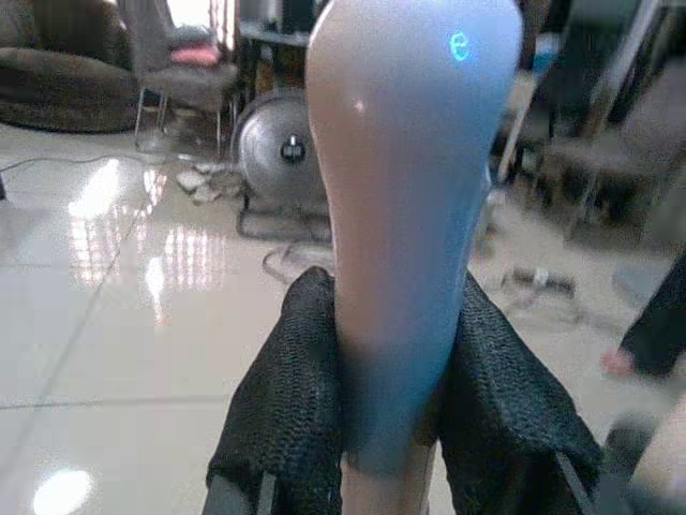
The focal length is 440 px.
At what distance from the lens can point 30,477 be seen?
2.408ft

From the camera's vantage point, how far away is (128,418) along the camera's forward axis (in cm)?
84.4

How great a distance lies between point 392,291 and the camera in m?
0.06

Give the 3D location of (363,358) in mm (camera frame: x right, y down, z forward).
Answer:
(3, 15, 67)

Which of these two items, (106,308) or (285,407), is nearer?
(285,407)

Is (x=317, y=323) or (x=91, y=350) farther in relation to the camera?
(x=91, y=350)

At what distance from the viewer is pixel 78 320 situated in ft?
3.41

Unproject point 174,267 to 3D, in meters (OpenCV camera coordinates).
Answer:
(-0.508, 0.022, 1.284)

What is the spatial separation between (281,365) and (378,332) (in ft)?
0.05

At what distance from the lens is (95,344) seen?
985 millimetres

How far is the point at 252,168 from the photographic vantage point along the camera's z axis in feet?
4.80

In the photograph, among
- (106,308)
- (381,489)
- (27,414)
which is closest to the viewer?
(381,489)

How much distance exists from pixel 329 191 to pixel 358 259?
0.01m

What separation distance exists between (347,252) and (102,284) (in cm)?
128.5

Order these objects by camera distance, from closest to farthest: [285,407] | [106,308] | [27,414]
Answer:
[285,407] < [27,414] < [106,308]

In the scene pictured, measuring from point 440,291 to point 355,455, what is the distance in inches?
1.47

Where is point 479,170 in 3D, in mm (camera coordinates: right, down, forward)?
(18, -13, 61)

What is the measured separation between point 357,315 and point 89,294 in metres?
1.25

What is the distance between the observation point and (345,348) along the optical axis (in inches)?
2.69

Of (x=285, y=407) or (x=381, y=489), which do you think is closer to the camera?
(x=285, y=407)

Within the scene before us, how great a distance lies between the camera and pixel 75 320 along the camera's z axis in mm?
1038

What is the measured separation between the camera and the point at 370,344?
0.07 meters
